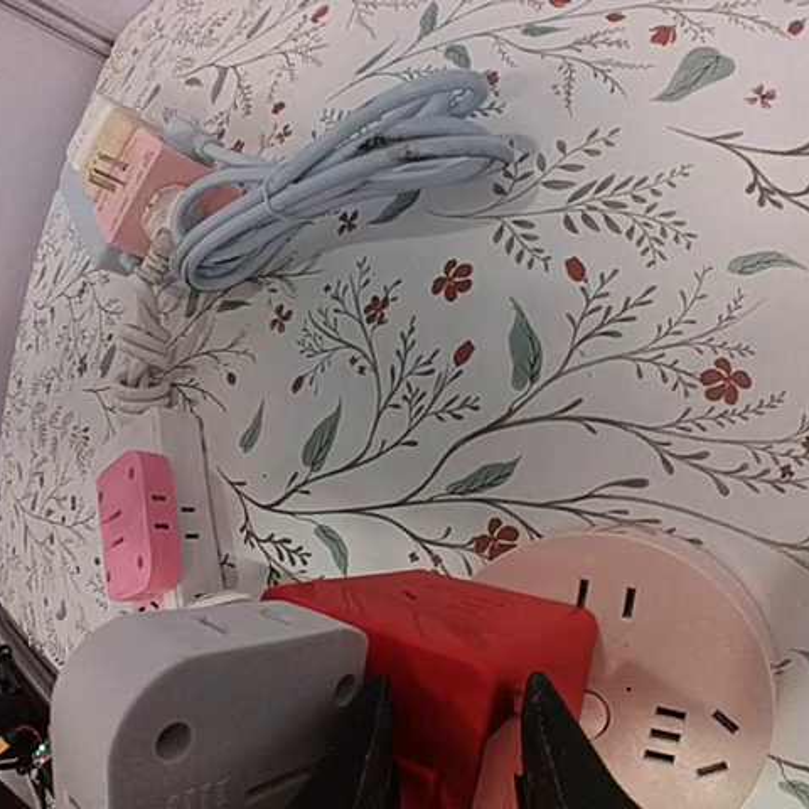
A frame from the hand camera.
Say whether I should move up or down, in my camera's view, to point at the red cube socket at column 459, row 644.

up

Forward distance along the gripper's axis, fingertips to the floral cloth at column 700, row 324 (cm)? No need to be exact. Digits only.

9

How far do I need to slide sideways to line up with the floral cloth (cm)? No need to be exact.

right 8

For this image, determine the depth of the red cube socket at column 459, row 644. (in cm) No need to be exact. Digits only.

9

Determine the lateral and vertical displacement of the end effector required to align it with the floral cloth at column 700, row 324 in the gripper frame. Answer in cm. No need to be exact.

right 8, up 4

